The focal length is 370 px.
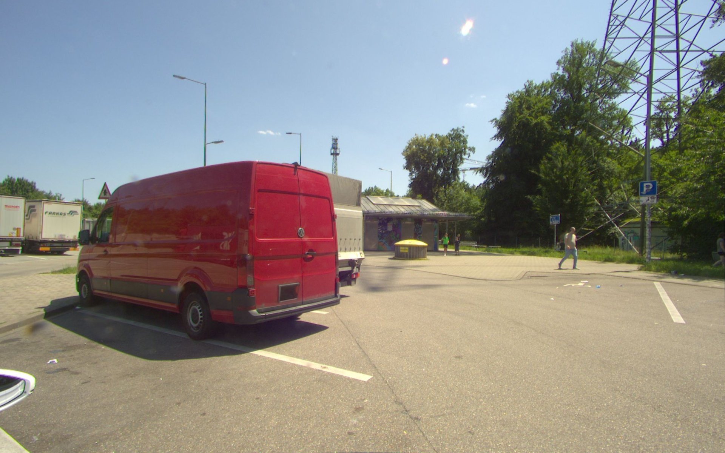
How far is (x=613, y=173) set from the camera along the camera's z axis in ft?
157

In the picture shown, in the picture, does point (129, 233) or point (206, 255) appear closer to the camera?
point (206, 255)

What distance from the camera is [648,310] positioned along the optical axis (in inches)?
298

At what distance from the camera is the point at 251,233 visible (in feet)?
16.0

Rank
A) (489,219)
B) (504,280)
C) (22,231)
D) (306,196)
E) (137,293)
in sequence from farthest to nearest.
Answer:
(489,219)
(22,231)
(504,280)
(137,293)
(306,196)

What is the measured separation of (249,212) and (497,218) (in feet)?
188

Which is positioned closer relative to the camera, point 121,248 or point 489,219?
point 121,248

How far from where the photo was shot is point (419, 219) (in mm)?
30219

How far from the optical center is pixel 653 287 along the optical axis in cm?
1105

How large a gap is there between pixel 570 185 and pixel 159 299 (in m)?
32.6

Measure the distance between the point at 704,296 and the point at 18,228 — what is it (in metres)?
35.9

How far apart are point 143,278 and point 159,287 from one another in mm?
667

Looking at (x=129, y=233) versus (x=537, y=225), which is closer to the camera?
(x=129, y=233)

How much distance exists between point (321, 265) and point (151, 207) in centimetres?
321

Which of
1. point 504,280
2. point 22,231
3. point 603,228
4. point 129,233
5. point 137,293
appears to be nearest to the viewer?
point 137,293

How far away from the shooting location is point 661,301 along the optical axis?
864 centimetres

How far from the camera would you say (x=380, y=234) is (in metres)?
29.5

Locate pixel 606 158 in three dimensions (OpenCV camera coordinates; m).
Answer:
(32.61, -9.66, 49.59)

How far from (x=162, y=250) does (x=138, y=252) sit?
2.92 ft

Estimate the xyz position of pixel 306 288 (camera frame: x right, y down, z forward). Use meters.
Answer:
(-0.85, 0.79, 5.56)

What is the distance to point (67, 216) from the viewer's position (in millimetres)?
28365

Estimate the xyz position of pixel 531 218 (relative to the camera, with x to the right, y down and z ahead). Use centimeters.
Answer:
(2214, -186, 4870)

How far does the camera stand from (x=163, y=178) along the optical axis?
20.9 ft
